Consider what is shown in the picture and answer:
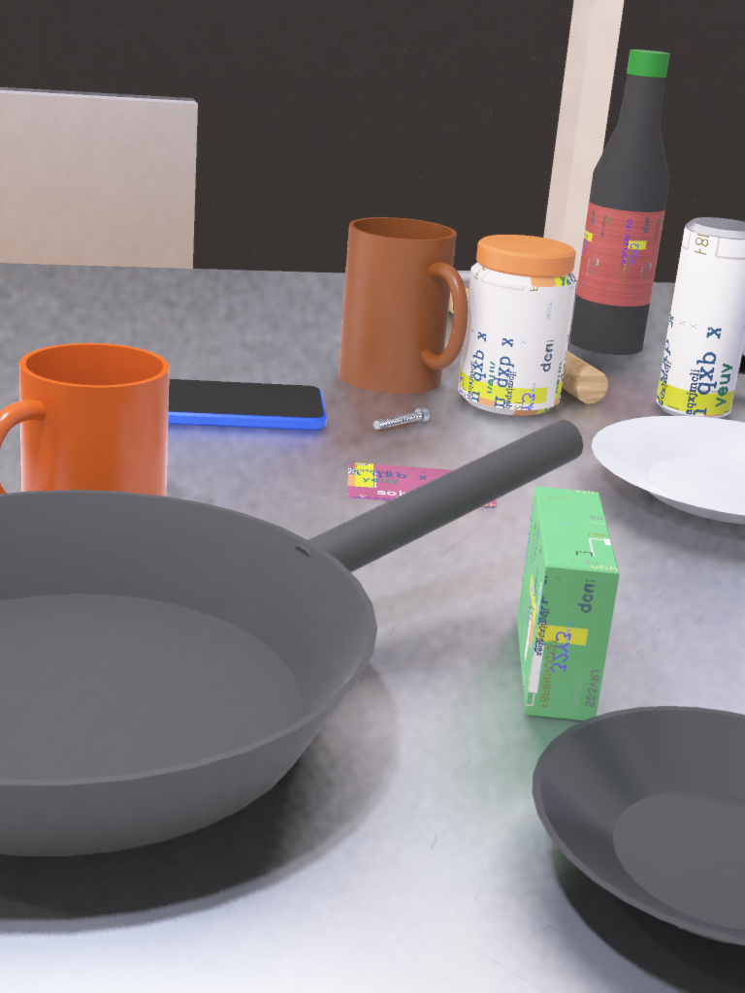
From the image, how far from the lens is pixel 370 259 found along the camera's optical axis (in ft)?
3.057

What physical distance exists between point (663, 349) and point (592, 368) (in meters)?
0.181

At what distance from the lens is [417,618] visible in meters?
0.646

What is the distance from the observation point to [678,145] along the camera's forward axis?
12.872ft

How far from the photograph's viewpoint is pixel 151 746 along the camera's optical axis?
52.2 cm

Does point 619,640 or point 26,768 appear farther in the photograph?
point 619,640

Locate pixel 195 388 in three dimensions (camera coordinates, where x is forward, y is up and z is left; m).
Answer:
(0.910, 0.072, 0.118)

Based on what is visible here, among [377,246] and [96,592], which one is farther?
[377,246]

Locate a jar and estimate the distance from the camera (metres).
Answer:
[517,324], 0.907 metres

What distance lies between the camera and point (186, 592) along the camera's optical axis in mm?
630

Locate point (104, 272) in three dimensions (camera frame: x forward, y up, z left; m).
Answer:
(1.218, 0.200, 0.239)

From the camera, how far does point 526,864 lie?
47.9 cm

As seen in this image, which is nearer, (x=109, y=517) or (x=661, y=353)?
(x=109, y=517)

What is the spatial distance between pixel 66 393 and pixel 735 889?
1.247ft

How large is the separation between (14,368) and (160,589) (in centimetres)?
36.9

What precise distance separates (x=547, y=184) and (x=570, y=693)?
3.473m

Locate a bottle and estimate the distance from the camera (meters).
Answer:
(625, 218), 1.059 meters

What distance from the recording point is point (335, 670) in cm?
54.6

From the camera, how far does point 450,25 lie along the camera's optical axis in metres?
3.641
